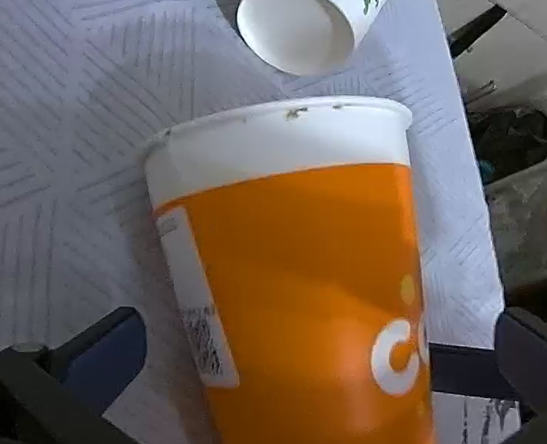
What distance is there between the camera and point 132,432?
16.0 cm

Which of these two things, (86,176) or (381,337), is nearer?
(381,337)

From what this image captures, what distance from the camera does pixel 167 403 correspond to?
0.561 ft

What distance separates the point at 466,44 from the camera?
934mm

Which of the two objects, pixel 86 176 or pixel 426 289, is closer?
pixel 86 176

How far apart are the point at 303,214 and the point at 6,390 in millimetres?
79

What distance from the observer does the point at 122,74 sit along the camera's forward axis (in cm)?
19.5

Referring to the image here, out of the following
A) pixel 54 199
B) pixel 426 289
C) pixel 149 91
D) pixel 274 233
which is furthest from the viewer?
pixel 426 289

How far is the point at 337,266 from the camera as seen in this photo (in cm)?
13.6

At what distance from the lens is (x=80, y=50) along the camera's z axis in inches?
7.30

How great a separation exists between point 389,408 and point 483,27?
0.908 metres

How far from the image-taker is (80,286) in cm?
16.4

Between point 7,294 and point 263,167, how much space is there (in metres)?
0.082

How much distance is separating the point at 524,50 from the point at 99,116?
1.019m

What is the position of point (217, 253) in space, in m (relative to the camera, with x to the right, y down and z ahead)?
(-0.014, 0.008, 0.141)

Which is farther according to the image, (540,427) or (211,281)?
(211,281)

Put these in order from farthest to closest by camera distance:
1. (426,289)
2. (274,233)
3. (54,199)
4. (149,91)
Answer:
(426,289) > (149,91) > (54,199) > (274,233)

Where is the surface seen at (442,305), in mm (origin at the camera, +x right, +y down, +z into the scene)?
(85, 43, 278)

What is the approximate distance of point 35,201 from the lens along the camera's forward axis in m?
0.162

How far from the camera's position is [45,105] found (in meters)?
0.172

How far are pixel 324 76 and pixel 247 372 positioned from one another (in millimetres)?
171

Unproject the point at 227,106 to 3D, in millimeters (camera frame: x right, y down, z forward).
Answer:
(-19, -46, 224)

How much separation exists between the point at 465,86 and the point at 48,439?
3.869 feet
